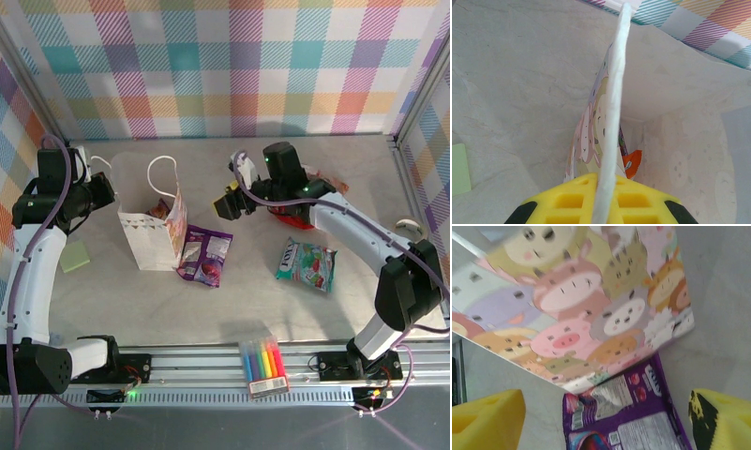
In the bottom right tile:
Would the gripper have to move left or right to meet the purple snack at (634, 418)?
Looks like right.
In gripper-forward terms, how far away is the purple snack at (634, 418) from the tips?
About 4.8 in, forward only.
